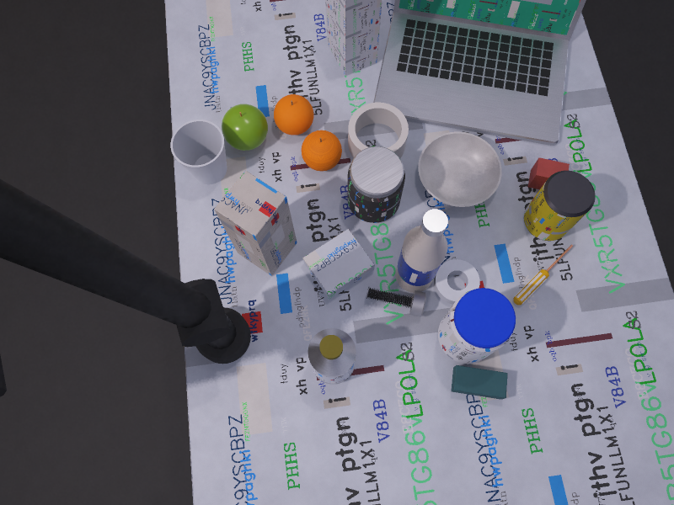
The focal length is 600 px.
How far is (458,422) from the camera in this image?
0.867 m

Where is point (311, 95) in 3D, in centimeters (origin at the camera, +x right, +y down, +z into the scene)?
(-4.5, -27.5, 104.5)

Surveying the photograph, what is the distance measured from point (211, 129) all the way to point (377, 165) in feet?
0.892

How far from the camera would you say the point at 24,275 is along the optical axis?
5.563ft

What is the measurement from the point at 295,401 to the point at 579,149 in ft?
2.052

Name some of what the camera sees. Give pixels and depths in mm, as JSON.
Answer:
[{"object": "screwdriver", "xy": [535, 283], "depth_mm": 916}, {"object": "bottle", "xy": [332, 355], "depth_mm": 755}]

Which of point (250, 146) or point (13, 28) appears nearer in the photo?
point (250, 146)

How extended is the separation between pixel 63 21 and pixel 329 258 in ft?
5.202

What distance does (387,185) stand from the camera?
86.8 cm

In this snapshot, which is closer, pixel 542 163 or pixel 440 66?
pixel 542 163

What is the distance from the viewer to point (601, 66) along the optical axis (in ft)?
6.209

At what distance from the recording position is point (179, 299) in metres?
0.635

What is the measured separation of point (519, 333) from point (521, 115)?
373 mm

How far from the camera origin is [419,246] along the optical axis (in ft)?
2.531

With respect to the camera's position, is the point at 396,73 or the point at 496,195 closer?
the point at 496,195

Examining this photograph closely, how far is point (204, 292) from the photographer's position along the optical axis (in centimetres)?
73.1

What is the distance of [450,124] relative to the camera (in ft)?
3.315

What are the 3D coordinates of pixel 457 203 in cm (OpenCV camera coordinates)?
(19.4, -7.9, 95.8)
